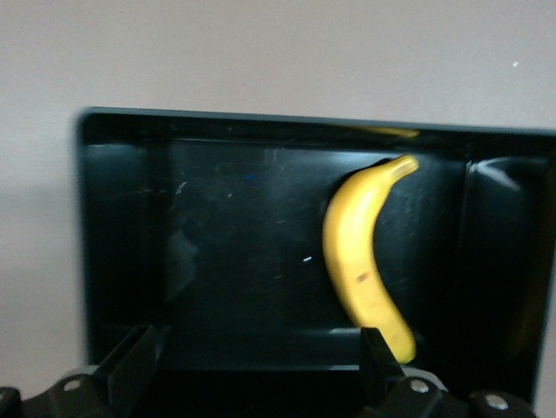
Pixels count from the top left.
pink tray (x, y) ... no pink tray visible
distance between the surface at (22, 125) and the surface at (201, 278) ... 20 cm
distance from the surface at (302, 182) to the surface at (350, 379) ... 20 cm
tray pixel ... (259, 120)
